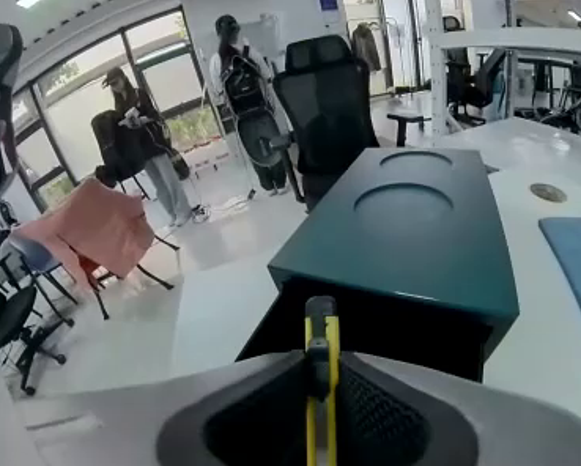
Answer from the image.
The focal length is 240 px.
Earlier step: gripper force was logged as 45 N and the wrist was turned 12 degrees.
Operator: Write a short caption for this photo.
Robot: A gripper holds a slim yellow and black tool in front of a dark green box in an office, with two people standing in the background.
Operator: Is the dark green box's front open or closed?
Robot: Open
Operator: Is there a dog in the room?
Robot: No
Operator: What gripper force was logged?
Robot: 45 N
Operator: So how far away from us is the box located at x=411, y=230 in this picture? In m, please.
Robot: 0.154 metres
